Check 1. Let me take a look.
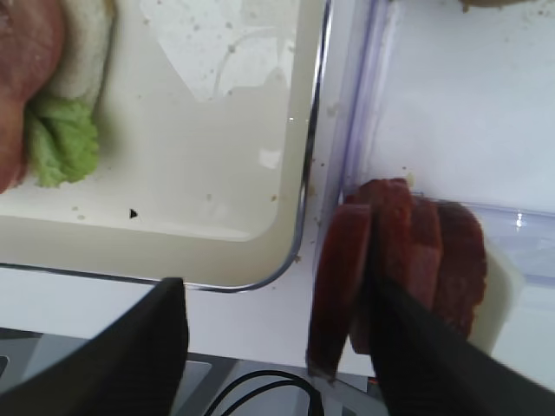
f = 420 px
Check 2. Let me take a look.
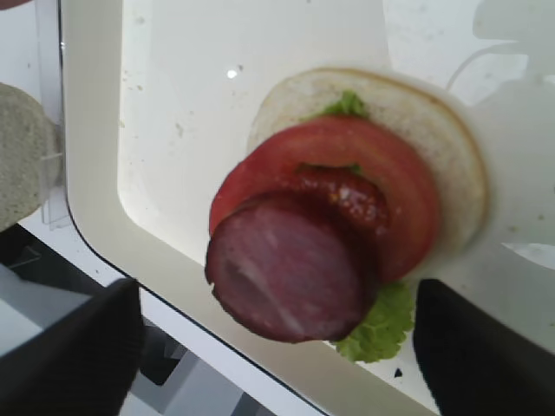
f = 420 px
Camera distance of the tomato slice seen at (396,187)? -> 12.2 cm
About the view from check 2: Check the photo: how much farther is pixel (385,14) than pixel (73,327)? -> 4.3 cm
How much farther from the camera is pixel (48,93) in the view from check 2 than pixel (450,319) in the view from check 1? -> 5.9 cm
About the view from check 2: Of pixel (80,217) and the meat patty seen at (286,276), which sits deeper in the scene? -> Pixel (80,217)
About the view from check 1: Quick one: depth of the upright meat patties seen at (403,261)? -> 12.5 cm
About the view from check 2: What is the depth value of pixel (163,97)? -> 19.2 cm
